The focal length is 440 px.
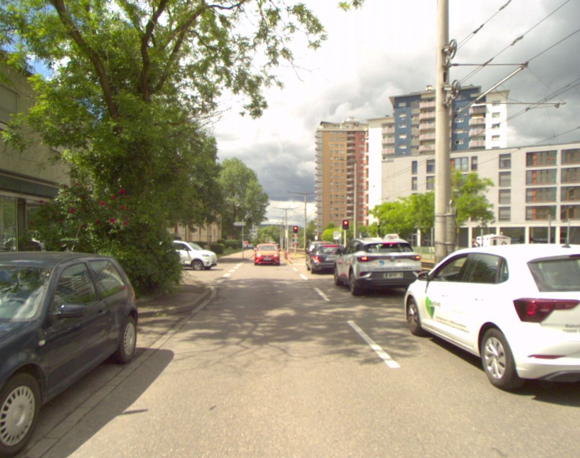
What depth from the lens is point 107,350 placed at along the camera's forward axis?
4.87 metres

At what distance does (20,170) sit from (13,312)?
983 cm

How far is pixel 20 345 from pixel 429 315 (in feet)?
16.4

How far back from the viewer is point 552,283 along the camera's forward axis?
4301 mm

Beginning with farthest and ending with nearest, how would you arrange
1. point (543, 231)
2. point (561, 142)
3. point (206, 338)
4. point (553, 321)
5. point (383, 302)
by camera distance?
point (543, 231), point (561, 142), point (383, 302), point (206, 338), point (553, 321)

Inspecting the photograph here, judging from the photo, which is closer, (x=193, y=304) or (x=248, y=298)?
(x=193, y=304)

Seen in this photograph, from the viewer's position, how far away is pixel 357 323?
884cm

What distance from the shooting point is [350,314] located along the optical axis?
391 inches

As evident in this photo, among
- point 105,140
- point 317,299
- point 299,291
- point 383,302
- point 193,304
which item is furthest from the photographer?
point 299,291

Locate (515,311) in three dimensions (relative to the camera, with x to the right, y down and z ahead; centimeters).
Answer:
(213, 80, 425)

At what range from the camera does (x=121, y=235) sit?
10230 millimetres

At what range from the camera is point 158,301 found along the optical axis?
35.7 ft

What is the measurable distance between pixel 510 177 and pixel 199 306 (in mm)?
71298

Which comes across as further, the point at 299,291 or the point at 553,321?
the point at 299,291

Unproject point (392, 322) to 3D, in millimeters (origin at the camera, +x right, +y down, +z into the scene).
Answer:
(2067, 1924, 9010)

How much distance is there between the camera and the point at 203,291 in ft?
44.8

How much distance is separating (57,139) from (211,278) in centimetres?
1029

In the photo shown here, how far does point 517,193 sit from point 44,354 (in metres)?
77.1

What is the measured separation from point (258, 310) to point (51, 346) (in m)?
7.28

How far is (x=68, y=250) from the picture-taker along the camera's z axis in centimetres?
946

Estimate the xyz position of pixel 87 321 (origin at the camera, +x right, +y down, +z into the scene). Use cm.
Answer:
(-212, 96, 438)

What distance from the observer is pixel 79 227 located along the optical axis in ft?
31.9
